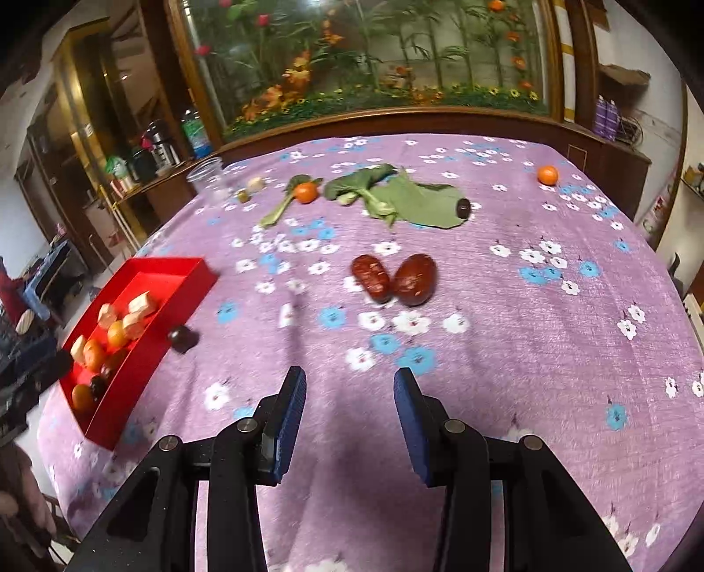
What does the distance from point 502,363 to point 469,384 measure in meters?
0.030

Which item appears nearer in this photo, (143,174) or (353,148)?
(353,148)

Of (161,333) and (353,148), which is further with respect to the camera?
(353,148)

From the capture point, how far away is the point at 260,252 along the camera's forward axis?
304mm

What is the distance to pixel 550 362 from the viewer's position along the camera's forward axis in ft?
0.491

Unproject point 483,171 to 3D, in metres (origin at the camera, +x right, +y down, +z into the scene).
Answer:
(0.221, -0.216, 0.362)

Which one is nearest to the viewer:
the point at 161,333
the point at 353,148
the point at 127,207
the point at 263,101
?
the point at 161,333

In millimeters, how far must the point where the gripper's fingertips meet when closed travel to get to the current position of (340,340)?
73

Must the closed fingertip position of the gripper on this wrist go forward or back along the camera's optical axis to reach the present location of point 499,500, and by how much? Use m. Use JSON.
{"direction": "back", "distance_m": 0.026}

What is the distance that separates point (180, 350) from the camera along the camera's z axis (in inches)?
8.55

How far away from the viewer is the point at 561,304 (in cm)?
17.7

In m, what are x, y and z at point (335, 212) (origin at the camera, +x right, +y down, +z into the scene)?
(-0.016, -0.117, 0.333)

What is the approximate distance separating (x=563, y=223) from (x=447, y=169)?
0.691 ft

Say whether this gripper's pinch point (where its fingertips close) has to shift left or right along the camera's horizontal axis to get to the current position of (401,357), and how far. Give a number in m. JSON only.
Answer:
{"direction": "right", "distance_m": 0.036}

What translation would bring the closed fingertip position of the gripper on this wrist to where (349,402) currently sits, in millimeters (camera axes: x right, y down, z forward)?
(0, 28, 38)

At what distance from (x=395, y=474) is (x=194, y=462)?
0.367 feet

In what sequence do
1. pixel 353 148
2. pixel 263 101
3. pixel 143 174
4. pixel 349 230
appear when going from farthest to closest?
pixel 143 174
pixel 263 101
pixel 353 148
pixel 349 230

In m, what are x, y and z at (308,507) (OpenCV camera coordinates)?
(-0.023, 0.118, 0.123)

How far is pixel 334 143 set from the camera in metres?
0.572

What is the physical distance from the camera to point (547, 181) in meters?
0.305

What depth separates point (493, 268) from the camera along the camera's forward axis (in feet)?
0.722

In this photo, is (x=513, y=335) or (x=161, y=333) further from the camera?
(x=161, y=333)

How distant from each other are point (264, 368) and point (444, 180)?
34.9 centimetres

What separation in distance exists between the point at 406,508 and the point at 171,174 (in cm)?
173.2

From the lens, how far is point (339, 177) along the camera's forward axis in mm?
398

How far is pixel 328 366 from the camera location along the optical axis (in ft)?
0.618

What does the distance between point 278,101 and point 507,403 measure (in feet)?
4.796
